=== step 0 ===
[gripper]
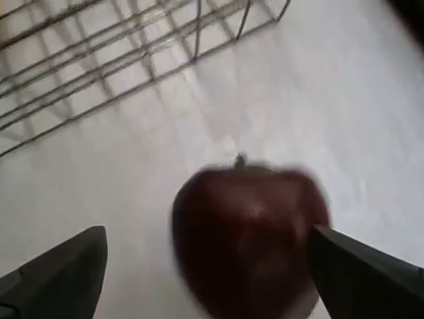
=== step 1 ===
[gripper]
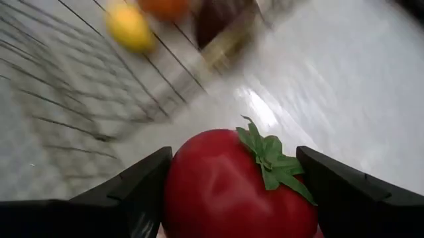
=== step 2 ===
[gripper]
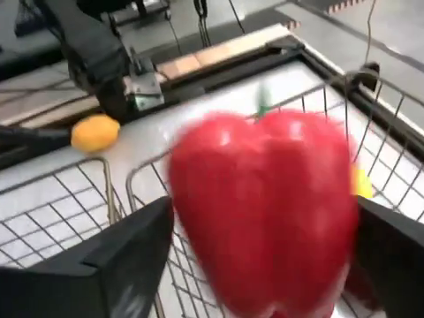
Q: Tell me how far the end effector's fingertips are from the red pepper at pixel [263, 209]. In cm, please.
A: 2.0 cm
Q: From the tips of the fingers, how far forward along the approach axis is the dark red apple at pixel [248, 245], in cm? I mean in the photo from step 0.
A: 1.5 cm
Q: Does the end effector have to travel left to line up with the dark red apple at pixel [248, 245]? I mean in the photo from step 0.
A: No
